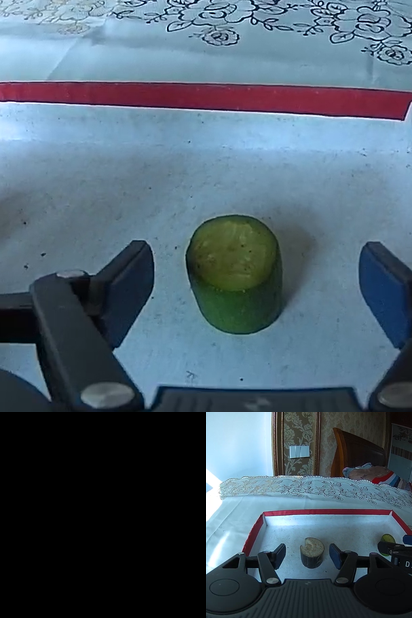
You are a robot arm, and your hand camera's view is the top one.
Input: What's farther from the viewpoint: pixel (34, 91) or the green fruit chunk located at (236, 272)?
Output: Pixel (34, 91).
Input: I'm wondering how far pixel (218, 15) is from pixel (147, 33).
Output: 5.7 centimeters.
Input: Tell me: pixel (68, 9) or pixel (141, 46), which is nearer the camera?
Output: Pixel (141, 46).
